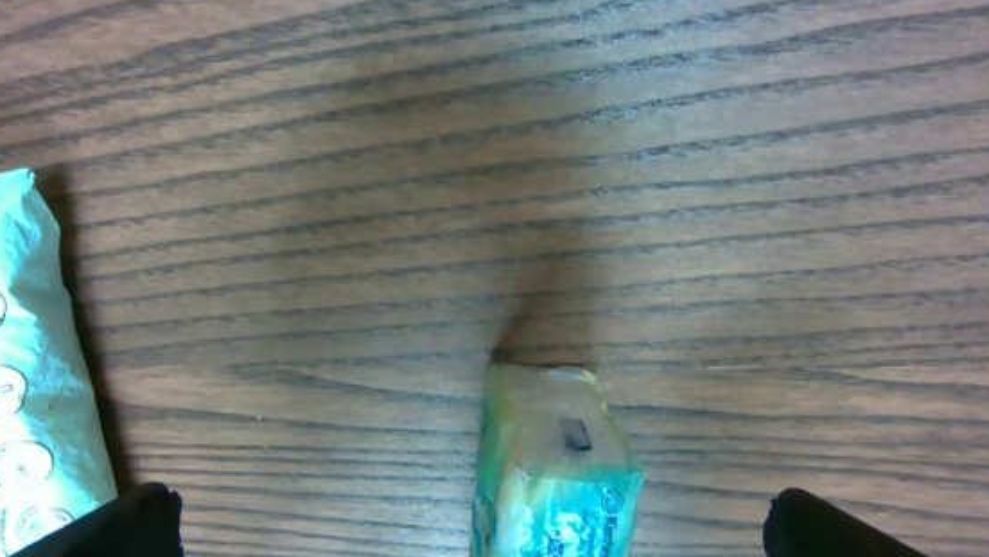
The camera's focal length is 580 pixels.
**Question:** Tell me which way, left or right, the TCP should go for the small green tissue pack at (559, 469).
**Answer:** right

